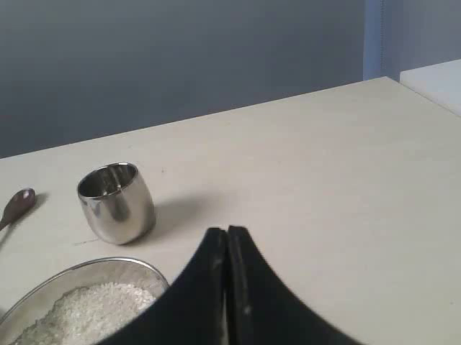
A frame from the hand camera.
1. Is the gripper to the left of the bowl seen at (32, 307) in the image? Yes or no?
no
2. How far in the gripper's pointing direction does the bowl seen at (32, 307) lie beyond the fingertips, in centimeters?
about 12.4cm
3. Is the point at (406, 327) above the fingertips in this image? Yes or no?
no
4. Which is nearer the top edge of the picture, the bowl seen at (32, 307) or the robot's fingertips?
the robot's fingertips
